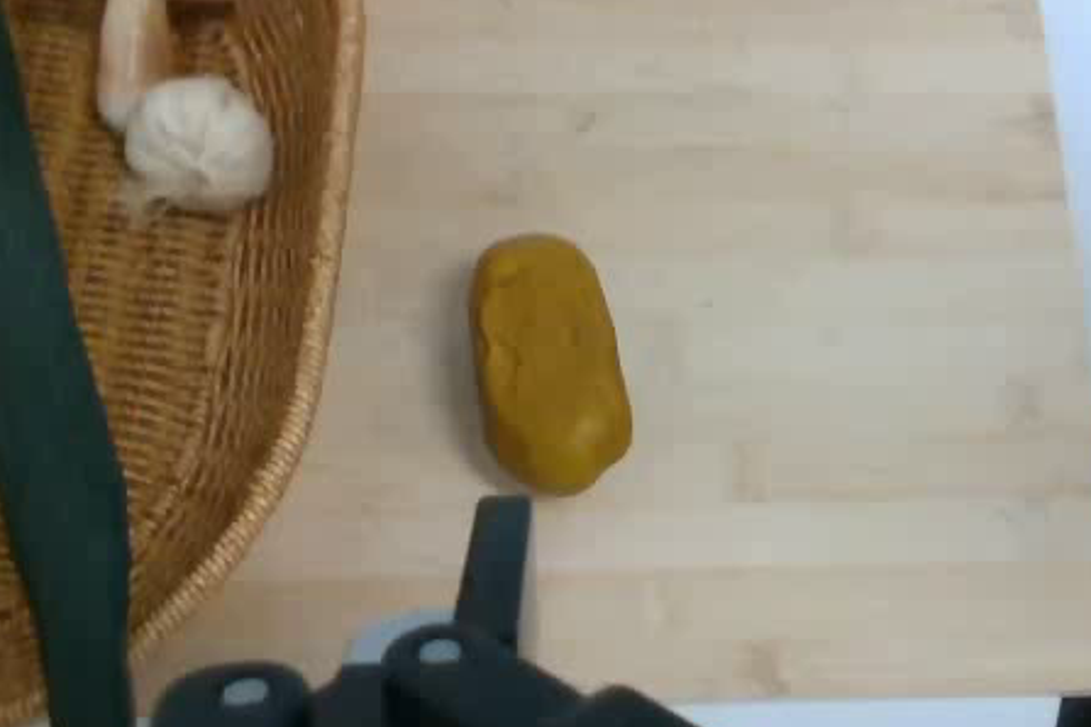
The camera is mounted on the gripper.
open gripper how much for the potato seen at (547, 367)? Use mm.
about 49 millimeters
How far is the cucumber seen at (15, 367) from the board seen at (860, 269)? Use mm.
about 302 millimeters
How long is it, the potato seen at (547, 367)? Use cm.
about 9.3 centimeters
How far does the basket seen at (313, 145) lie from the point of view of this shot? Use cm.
about 53.2 centimeters
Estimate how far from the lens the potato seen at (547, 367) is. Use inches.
about 19.4 inches
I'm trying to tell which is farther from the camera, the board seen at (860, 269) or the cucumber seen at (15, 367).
the board
